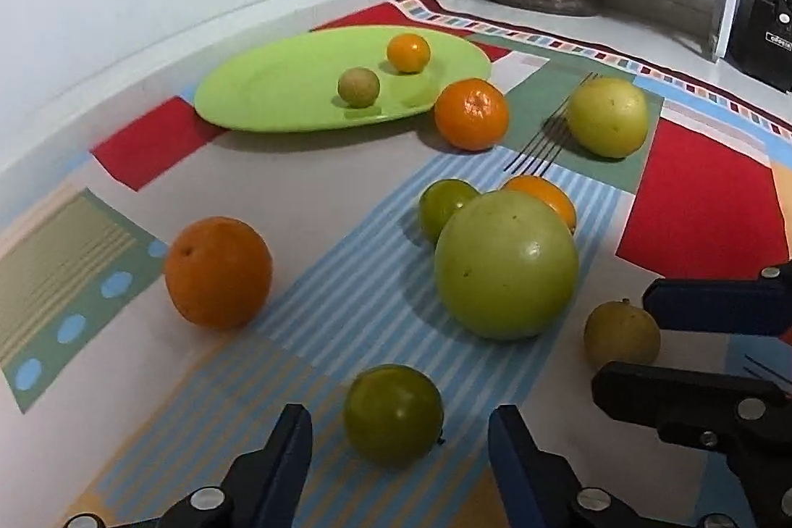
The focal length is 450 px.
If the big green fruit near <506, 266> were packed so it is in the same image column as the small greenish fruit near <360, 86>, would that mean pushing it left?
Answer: yes
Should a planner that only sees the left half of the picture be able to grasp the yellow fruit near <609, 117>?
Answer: no
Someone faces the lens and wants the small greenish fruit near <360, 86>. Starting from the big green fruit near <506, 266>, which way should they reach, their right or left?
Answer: right
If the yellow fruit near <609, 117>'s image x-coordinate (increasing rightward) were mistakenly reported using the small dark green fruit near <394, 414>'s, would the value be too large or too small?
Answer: too small
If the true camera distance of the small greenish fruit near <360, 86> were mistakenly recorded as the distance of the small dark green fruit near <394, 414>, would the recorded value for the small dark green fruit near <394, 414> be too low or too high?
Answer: too high
